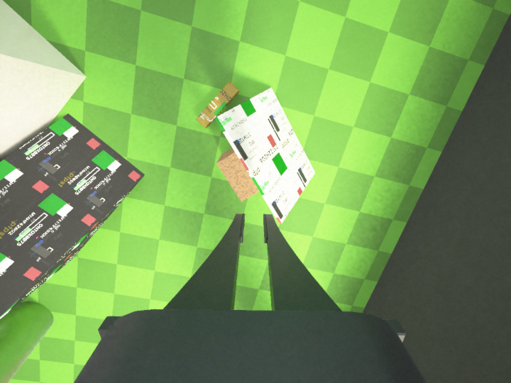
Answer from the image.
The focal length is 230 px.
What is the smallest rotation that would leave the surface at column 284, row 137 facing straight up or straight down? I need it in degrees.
51 deg

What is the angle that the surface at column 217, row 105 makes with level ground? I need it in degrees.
0 deg

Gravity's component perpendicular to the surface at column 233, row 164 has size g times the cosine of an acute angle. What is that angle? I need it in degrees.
0 deg

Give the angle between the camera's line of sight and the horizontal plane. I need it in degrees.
72 deg

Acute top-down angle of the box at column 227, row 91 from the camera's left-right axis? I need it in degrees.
45 deg

